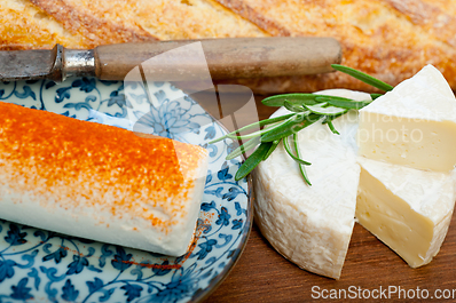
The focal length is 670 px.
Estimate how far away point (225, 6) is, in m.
0.331
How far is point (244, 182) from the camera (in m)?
0.274
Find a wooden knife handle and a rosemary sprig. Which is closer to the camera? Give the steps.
Wooden knife handle: pixel (226, 56), depth: about 31.5 cm
Rosemary sprig: pixel (297, 121), depth: about 28.5 cm
Depths: 28.5 < 31.5
Closer: rosemary sprig
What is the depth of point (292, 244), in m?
0.274
